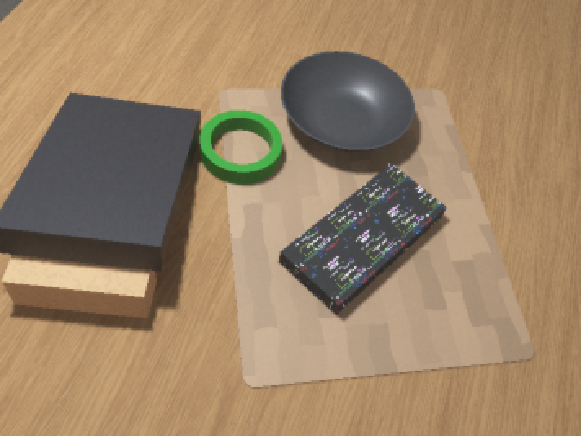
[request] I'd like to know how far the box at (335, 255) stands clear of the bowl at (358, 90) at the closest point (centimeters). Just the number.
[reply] 2.3
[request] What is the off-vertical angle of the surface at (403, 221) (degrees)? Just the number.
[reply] 90
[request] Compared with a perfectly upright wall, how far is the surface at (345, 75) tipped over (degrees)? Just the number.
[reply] 46
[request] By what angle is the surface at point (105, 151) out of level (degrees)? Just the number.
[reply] 13
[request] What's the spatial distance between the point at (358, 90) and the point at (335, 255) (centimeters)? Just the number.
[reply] 28.3
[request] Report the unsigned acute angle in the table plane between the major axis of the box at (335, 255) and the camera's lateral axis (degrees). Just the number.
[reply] 45
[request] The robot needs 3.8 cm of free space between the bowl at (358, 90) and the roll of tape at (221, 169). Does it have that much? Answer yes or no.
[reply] No.
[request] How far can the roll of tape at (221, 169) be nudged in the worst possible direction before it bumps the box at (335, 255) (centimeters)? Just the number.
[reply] 9.6
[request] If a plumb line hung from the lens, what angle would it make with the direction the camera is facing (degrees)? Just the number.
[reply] 35
